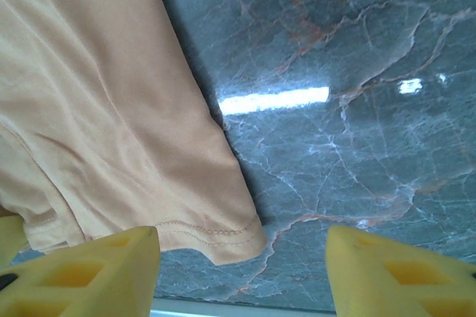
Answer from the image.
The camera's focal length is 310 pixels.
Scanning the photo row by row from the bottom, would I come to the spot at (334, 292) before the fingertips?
Yes.

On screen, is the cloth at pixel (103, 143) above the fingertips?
Yes.

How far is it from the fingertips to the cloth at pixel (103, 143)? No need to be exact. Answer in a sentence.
The distance from the fingertips to the cloth is 9 cm.

